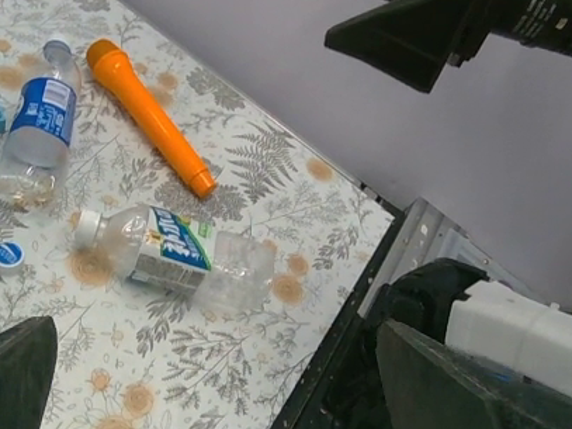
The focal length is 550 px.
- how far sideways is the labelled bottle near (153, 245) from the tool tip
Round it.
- 0.06 m to the left
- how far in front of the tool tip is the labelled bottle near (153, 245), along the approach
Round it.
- about 0.26 m
